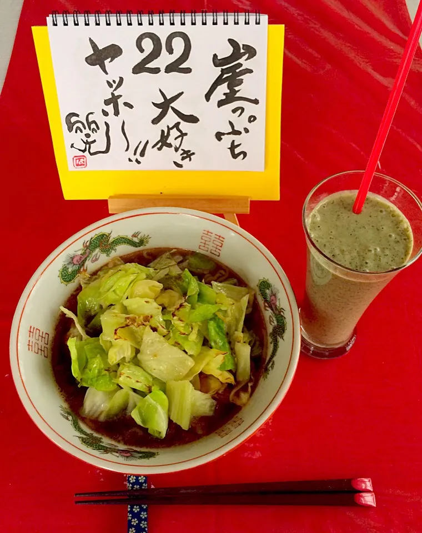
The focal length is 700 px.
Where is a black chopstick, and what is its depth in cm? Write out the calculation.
Pixel: (248, 498)
Edges: (77, 501), (375, 498)
Apparent size = √((375 - 77)² + (501 - 498)²) = 298 px
Real size ≈ 21.5 cm
Distance from the camera = focal length · real size / apparent size = 700 · 21.5 / 298 = 50.5 cm
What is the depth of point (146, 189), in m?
0.58
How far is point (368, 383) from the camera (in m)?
0.56
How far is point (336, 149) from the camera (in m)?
0.67
